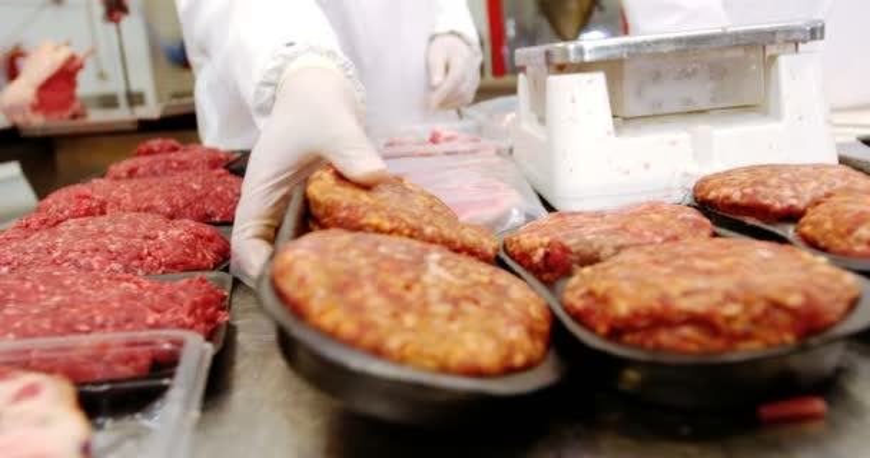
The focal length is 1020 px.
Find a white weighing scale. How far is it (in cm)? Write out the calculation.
Location: (666, 112)
Opposite edges: (511, 135), (820, 86)
Size in pixels = √((820 − 511)² + (135 − 86)²) = 313 px
Actual size ≈ 23.7 cm
Depth = focal length × actual size ÷ size in pixels = 1020 × 23.7 ÷ 313 = 77.2 cm
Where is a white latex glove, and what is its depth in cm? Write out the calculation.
Location: (294, 156)
Opposite edges: (233, 274), (345, 79)
Size in pixels = √((345 − 233)² + (274 − 79)²) = 225 px
Actual size ≈ 15.1 cm
Depth = focal length × actual size ÷ size in pixels = 1020 × 15.1 ÷ 225 = 68.5 cm
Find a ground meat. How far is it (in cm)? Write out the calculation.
Location: (711, 296)
Opposite edges: (563, 299), (857, 294)
Size in pixels = √((857 − 563)² + (299 − 294)²) = 294 px
Actual size ≈ 14.5 cm
Depth = focal length × actual size ÷ size in pixels = 1020 × 14.5 ÷ 294 = 50.3 cm
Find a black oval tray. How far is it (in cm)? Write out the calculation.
Location: (387, 375)
Opposite edges: (261, 301), (507, 412)
Size in pixels = √((507 − 261)² + (412 − 301)²) = 270 px
Actual size ≈ 12.7 cm
Depth = focal length × actual size ÷ size in pixels = 1020 × 12.7 ÷ 270 = 48.0 cm
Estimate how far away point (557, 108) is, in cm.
76.1
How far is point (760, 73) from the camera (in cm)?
78.9
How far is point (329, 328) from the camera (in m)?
0.49
